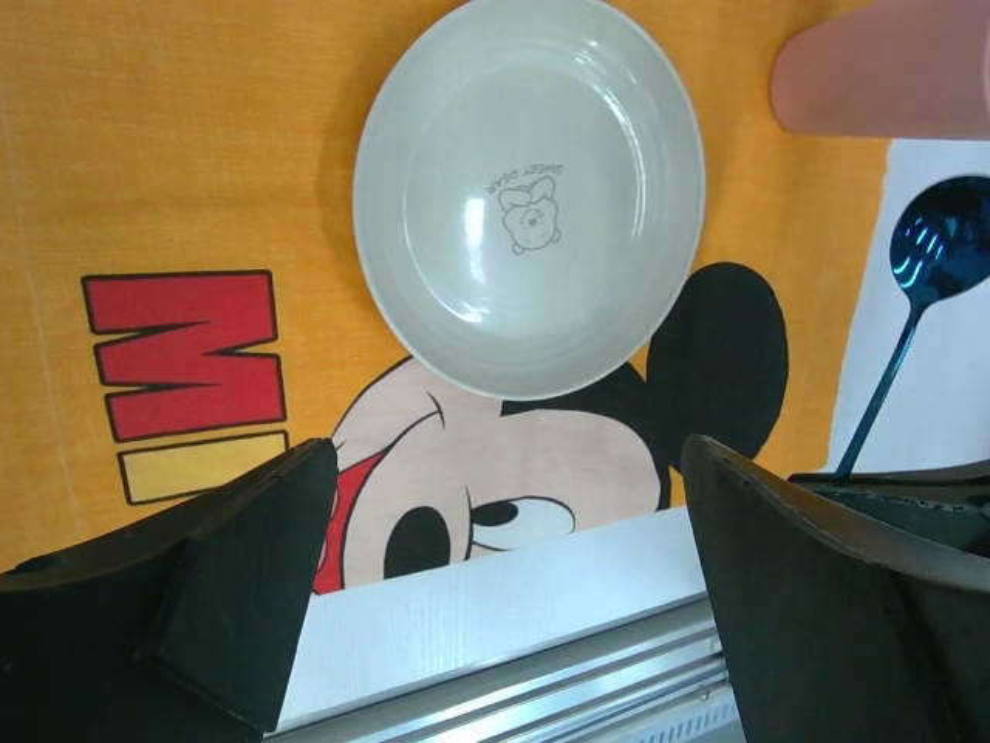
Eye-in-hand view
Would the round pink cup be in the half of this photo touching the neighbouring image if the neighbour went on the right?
yes
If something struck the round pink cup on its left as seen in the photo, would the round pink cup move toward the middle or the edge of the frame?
the edge
